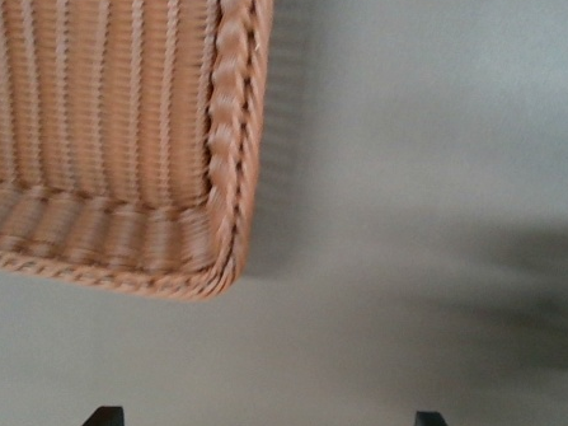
Does the spot at pixel (9, 130) fall at a range of less than 53 cm from the camera? Answer in JSON.
=> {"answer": true}
What is the distance between the spot at pixel (516, 90) and the spot at pixel (108, 88), measured point to point? In centimeters, please. Answer in JSON.
=> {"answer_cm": 25.0}
How far is the spot at pixel (516, 90) from me, looking through this camera? In centimeters, please. Answer in JSON.
=> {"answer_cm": 29.6}
Checking: how far is the spot at pixel (276, 192) from my camera right now? In centimeters, please. Answer in JSON.
=> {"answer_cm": 33.0}
The spot at pixel (394, 199) — depth? In centimeters, please. Answer in JSON.
=> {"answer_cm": 32.3}
How far away from the viewer does the spot at pixel (454, 18) sit? In centimeters, please. Answer in JSON.
=> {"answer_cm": 28.8}
distance from the spot at pixel (9, 130) to the spot at pixel (333, 248)? In centimeters, please. Answer in JSON.
=> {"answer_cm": 22.9}
Using depth, how far is the spot at pixel (394, 199) from the spot at pixel (454, 18)? In centimeters, please. Answer in JSON.
=> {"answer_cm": 11.2}
